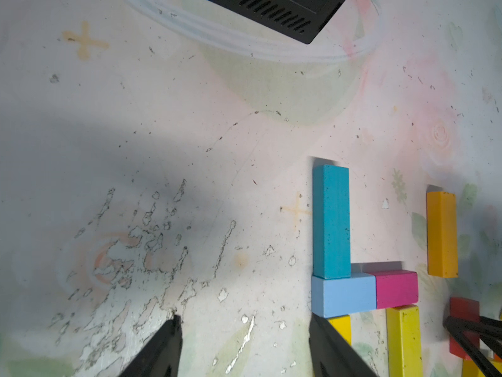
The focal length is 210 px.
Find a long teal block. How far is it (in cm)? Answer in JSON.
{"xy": [330, 177], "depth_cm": 17.8}
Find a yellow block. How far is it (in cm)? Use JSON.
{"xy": [443, 266], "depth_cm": 22.6}
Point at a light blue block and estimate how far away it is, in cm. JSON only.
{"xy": [344, 296], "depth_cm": 17.4}
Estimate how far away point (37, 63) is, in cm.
12.4
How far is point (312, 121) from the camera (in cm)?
19.3
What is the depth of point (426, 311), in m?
0.234
